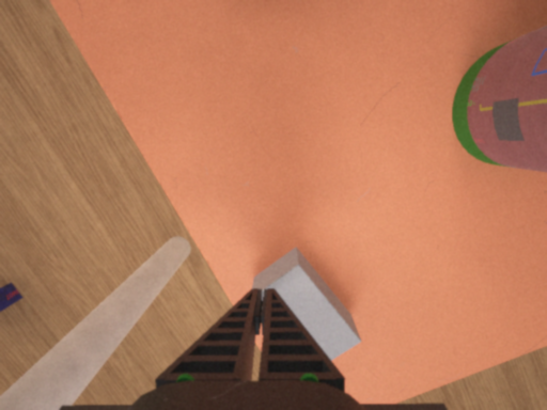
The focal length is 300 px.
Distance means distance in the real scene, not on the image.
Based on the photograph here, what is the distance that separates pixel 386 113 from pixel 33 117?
48.45 inches

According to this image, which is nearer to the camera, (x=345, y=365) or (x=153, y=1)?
(x=153, y=1)

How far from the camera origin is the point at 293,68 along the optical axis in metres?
0.17

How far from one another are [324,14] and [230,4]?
52mm

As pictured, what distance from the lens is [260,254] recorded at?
19.6cm

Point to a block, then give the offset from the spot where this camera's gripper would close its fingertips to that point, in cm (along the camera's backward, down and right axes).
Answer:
[311, 302], offset (-1.0, 0.7, 2.7)

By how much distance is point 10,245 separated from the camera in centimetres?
111.2

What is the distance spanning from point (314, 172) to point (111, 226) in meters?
1.10

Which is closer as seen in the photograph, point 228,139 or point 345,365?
point 228,139

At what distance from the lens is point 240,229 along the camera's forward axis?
19.2 centimetres

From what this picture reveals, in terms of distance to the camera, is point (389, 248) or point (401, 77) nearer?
point (401, 77)

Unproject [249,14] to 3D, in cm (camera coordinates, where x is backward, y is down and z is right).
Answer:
(-16.4, -10.5, -1.3)

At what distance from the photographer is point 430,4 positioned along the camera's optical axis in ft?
0.53

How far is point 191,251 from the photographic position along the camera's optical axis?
110.0 cm

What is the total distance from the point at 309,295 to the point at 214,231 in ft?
0.24

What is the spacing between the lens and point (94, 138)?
1.02 meters

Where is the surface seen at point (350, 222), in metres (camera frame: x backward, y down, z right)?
(-0.189, 0.011, 0.049)

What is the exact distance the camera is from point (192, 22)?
166mm
